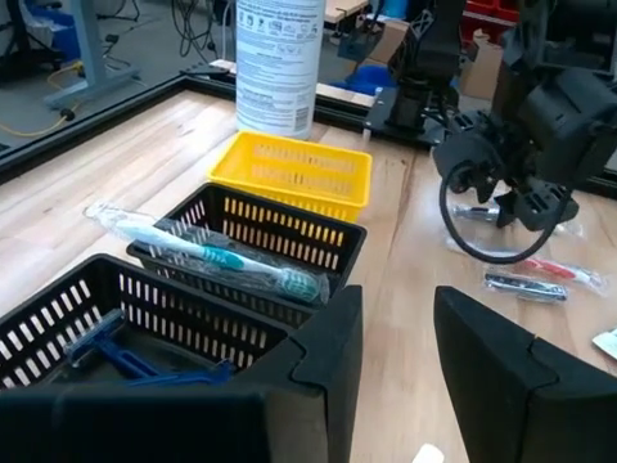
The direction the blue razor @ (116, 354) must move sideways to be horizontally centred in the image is right.
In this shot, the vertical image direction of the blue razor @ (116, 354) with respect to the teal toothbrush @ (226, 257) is down.
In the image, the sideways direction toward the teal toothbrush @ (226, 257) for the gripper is left.
